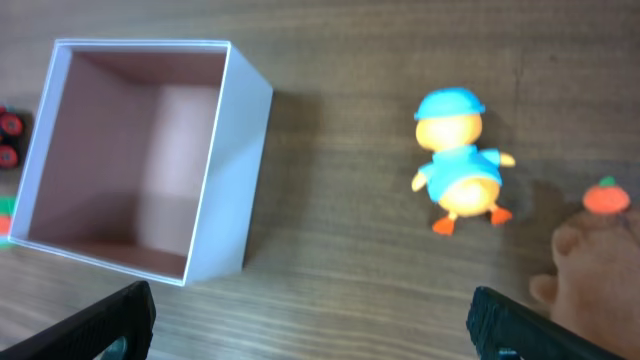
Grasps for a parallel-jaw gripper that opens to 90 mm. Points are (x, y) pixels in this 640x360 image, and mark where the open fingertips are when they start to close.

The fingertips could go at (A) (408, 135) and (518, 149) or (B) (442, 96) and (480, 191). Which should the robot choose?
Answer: A

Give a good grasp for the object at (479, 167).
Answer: [[415, 153], [487, 136]]

